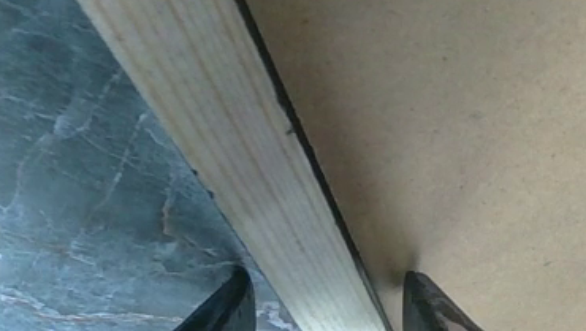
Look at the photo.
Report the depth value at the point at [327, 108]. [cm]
Its depth is about 11.7 centimetres.

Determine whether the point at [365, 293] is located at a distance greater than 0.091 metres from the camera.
yes

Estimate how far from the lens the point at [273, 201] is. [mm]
It's 118 millimetres away.

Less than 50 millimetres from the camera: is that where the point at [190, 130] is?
no

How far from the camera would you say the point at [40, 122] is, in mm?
I'd say 108 millimetres.

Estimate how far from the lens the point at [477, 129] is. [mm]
The depth is 129 millimetres.

